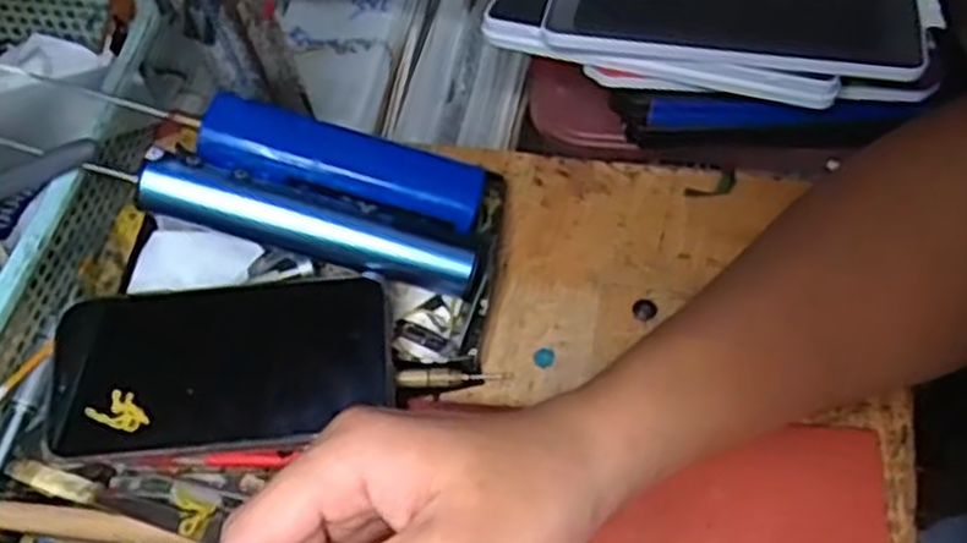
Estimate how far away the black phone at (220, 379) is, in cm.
41.1
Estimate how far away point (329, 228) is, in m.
0.41
